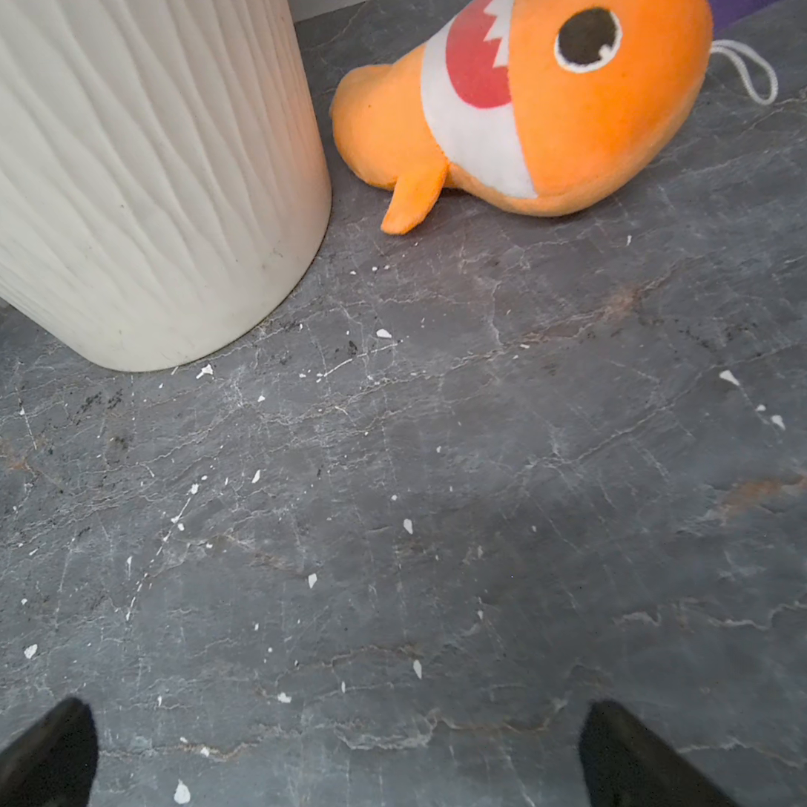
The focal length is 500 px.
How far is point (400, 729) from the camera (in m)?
0.197
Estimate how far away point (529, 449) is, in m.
0.229
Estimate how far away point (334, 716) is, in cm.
20.6
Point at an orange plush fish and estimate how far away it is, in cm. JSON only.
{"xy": [528, 110], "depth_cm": 21.2}
